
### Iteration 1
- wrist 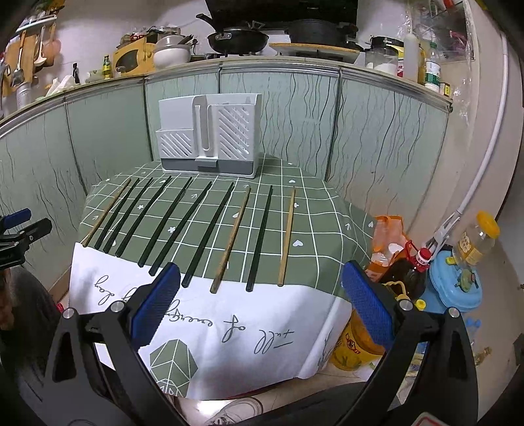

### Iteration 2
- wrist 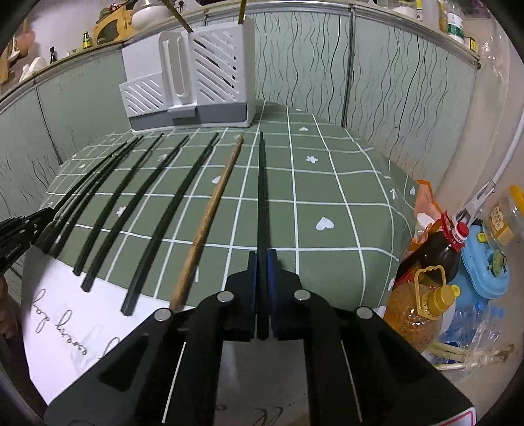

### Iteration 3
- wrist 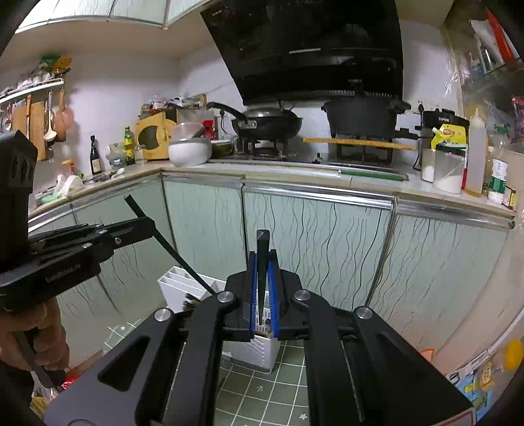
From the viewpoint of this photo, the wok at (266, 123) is 0.732 meters away.
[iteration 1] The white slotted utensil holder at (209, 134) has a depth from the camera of 0.402 meters.
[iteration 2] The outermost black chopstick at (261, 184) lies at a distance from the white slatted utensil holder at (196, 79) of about 0.202 meters.
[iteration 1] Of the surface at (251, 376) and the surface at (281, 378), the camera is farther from the surface at (281, 378).
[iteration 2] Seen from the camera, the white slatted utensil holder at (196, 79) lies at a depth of 0.244 meters.
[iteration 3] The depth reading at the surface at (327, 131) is 0.970 meters.
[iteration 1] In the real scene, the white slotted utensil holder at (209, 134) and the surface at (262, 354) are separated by 0.404 meters, point to point.
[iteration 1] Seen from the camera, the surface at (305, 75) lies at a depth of 0.563 meters.
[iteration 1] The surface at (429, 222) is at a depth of 0.564 meters.
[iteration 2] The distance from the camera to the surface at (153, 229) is 0.156 meters.
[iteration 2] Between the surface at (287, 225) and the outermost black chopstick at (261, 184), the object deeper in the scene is the outermost black chopstick at (261, 184).
